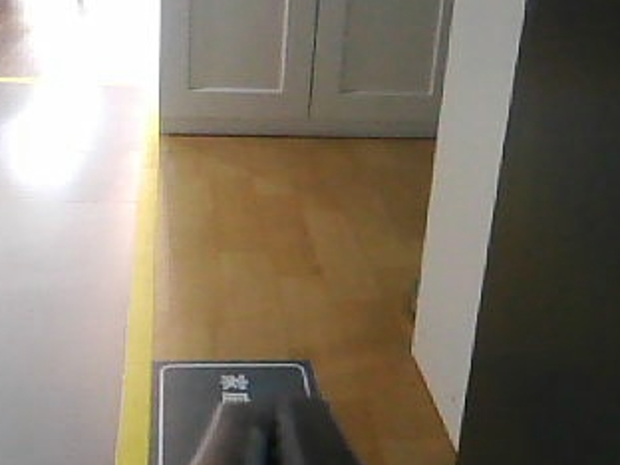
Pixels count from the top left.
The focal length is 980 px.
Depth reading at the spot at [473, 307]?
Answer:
Around 162 cm.
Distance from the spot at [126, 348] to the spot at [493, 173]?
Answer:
Roughly 86 cm in a straight line.
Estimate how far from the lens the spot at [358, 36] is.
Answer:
Roughly 315 cm from the viewpoint.
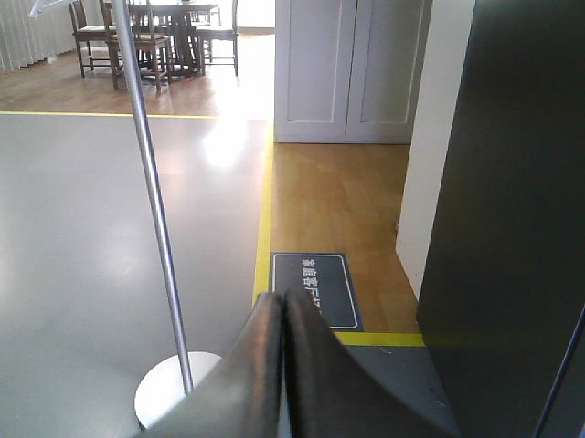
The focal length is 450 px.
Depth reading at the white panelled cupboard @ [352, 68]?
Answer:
Around 290 cm.
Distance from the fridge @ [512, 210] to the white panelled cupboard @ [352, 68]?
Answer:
Roughly 222 cm in a straight line.
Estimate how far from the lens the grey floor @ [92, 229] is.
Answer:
Roughly 204 cm from the viewpoint.
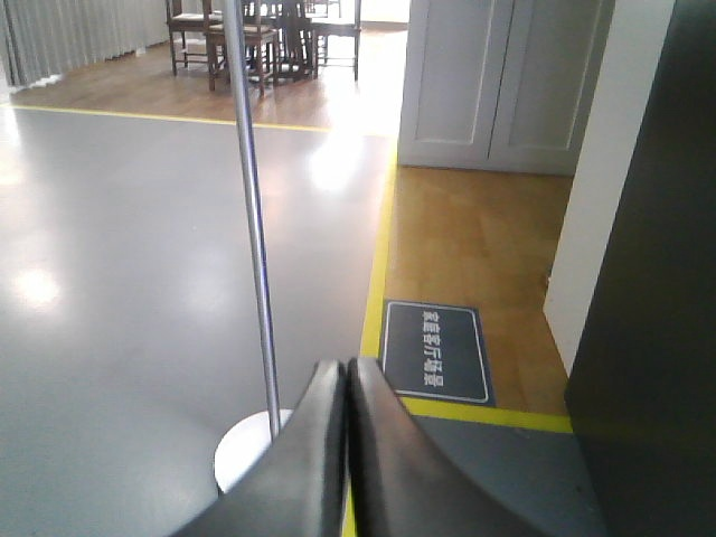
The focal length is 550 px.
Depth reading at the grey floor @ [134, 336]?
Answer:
Around 166 cm.
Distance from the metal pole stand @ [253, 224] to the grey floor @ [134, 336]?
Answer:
Roughly 93 cm in a straight line.
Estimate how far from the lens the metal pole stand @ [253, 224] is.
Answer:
Roughly 93 cm from the viewpoint.
